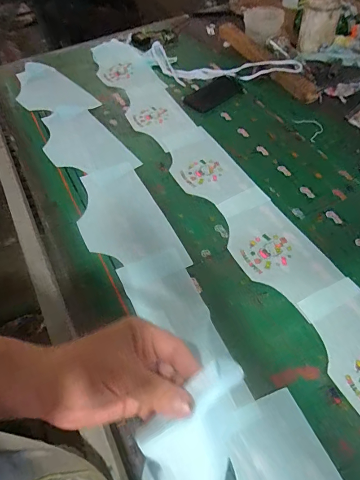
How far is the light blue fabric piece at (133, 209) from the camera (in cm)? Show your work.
Edges: (124, 162), (187, 267)
Physical span ≈ 23.7 cm
Span in pixels = √((187 - 124)² + (267 - 162)²) = 122 px
Focal length ≈ 350 px
Depth = focal length × physical span / span in pixels = 350 × 23.7 / 122 = 68.0 cm
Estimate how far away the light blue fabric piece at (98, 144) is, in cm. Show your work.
Edges: (70, 107), (134, 169)
Physical span ≈ 21.2 cm
Span in pixels = √((134 - 70)² + (169 - 107)²) = 89 px
Depth = focal length × physical span / span in pixels = 350 × 21.2 / 89 = 83.4 cm
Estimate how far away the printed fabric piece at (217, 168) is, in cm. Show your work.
Edges: (180, 134), (250, 209)
Physical span ≈ 21.9 cm
Span in pixels = √((250 - 180)² + (209 - 134)²) = 103 px
Depth = focal length × physical span / span in pixels = 350 × 21.9 / 103 = 74.4 cm
